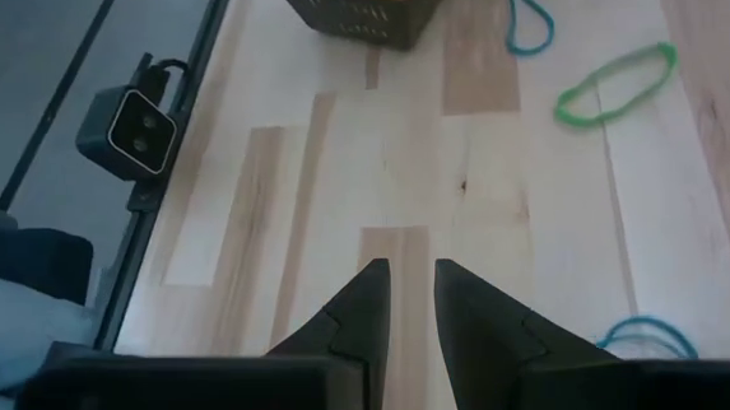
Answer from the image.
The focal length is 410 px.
Query: Tell me the distance between the camera and pixel x=424, y=276. Answer in a sentence.
Result: It's 213 mm away.
Query: ok so pixel x=38, y=304 and pixel x=505, y=321, which one is further away from the camera in this shot
Answer in a sentence.
Result: The farther one is pixel x=38, y=304.
Query: How far is pixel x=641, y=94 from where the picture was taken? Answer in a sentence.
Result: That's 226 mm.
